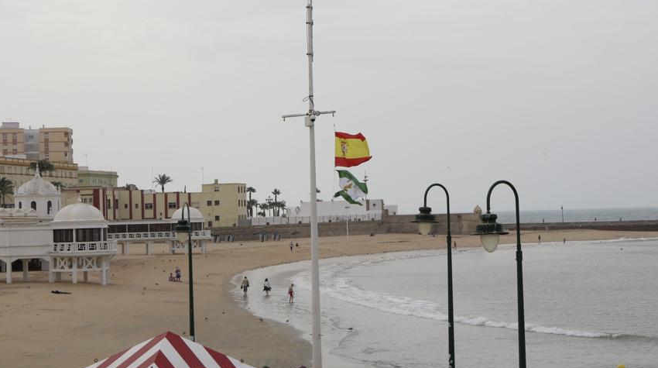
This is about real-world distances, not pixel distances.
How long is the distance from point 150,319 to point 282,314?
331 inches

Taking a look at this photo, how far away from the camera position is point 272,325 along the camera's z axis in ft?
141

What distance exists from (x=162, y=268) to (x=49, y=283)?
19.7 m

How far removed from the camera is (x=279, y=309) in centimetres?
5089

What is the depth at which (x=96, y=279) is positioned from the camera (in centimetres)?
6086

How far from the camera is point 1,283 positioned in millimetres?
54482

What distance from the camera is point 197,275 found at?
72172 mm

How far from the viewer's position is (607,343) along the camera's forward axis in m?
40.7

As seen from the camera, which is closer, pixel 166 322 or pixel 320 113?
pixel 320 113

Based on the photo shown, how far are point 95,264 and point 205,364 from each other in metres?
49.3

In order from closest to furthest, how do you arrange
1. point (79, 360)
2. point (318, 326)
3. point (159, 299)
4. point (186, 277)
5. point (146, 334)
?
point (318, 326), point (79, 360), point (146, 334), point (159, 299), point (186, 277)

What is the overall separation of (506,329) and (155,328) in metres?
16.7

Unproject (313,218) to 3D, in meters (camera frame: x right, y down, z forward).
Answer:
(-0.29, 0.64, 17.42)

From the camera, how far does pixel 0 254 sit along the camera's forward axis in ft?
180

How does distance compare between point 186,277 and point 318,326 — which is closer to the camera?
point 318,326

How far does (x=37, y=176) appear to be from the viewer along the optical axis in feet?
257

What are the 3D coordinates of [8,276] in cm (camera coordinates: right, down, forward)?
(-1822, 525, 5403)

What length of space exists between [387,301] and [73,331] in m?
24.9

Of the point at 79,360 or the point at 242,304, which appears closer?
the point at 79,360

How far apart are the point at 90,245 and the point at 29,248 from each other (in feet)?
11.3

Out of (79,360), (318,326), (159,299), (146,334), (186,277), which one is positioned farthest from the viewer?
(186,277)

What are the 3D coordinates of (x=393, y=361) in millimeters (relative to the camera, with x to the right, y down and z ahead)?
(2403, 6588, 34885)

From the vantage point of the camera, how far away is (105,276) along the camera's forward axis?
56663 mm
